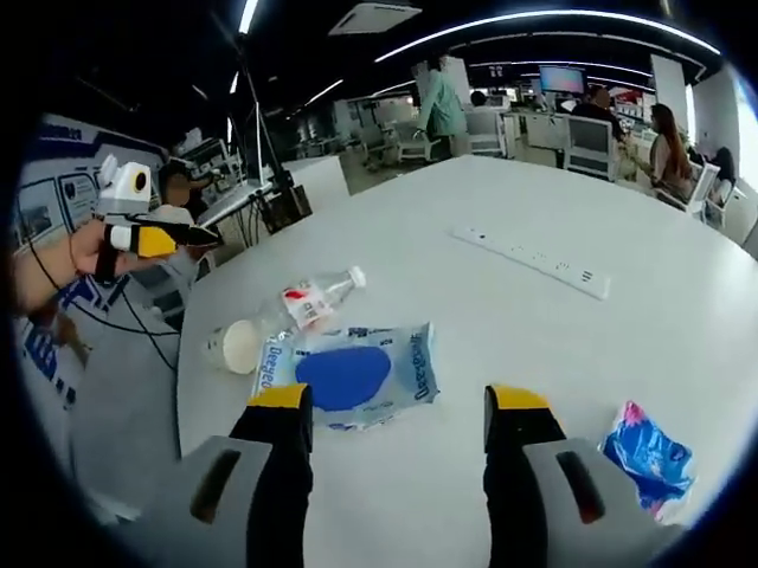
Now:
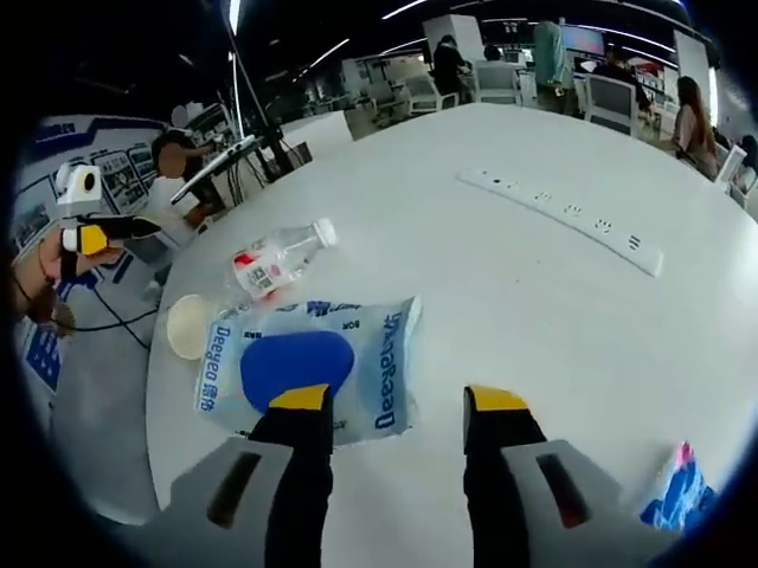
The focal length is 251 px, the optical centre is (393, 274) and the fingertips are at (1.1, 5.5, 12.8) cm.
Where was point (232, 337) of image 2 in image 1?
[284, 355]
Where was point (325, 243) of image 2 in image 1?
[357, 285]
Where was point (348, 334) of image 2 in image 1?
[385, 348]
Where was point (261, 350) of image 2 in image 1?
[313, 364]
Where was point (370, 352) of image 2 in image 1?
[403, 357]
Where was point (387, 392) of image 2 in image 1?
[421, 377]
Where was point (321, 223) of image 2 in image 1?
[353, 269]
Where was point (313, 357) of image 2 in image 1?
[357, 366]
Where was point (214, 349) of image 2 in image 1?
[269, 364]
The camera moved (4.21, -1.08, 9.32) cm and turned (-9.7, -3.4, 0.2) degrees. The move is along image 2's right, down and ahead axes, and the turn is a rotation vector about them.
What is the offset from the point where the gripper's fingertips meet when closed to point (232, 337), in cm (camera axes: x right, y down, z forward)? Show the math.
Match in image 1: (284, 355)
Lens distortion: too large to triangulate
Depth by eye ≈ 20.8 cm
Right of the camera ≈ -16.2 cm
Down from the camera ≈ 6.4 cm
From the fingertips = (right, down, depth) - fingertips = (-16.2, 6.4, 20.8) - (1.1, 5.5, 12.8) = (-17.3, 0.9, 8.0) cm
If I closed now, would that point be between the fingertips? no
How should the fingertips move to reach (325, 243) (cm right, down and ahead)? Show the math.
Match in image 1: (357, 285)
Lens distortion: small
With the camera's turn undone = (357, 285) rotated by (9.7, 3.4, -0.2) degrees = (372, 242)
Parallax in x = 372 - 325 = 47 px
Pixels from centre = 372 - 393 = -21 px
Depth = (focal length × move right - pixels from centre × move ahead) / parallax = (251 × 4.21 - (-21) × 9.32) / 47 = (1056.71 - (-195.72)) / 47 = 1252.43 / 47 = 26.6 cm
Right of the camera ≈ -7.5 cm
Down from the camera ≈ -3.5 cm
From the fingertips = (right, down, depth) - fingertips = (-7.5, -3.5, 26.6) - (1.1, 5.5, 12.8) = (-8.6, -9.0, 13.8) cm
If I closed now, would that point be between the fingertips? no
